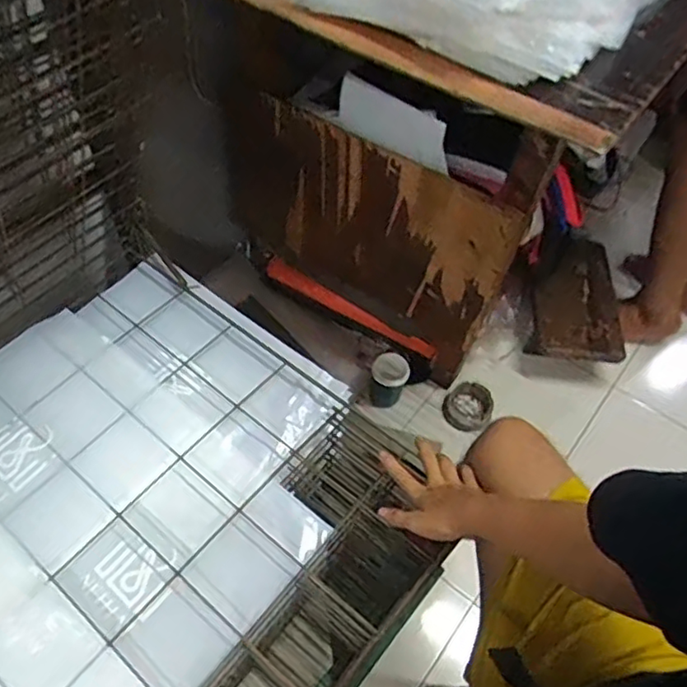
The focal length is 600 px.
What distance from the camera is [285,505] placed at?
731 mm

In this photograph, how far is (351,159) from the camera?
102.7 centimetres

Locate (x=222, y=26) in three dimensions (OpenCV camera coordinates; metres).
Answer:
(-0.193, -0.496, 0.970)

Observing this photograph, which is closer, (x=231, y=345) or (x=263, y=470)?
(x=263, y=470)

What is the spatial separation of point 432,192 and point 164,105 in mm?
552

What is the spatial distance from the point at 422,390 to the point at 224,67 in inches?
28.78

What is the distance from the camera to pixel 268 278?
1.38 meters

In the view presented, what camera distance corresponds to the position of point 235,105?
42.94 inches

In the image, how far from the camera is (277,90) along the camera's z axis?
3.358ft

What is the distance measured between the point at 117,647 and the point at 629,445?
1099mm

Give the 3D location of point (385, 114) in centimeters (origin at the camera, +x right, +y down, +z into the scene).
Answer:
(6.2, -34.9, 95.9)

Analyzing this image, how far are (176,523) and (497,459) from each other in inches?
15.23

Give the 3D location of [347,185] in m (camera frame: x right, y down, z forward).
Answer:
(0.003, -0.274, 1.080)

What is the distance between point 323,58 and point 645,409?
3.057ft

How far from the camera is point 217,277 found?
1.42 m

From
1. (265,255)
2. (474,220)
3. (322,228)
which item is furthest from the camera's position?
(265,255)

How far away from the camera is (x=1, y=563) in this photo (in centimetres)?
62.4

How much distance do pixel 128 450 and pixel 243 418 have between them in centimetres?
15.2

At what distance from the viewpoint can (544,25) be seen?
600 mm

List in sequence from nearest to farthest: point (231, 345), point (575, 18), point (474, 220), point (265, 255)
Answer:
point (575, 18) → point (231, 345) → point (474, 220) → point (265, 255)

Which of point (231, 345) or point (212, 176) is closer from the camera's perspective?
point (231, 345)

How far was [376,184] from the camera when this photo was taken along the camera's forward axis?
1.03 metres

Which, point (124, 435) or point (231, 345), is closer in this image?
point (124, 435)
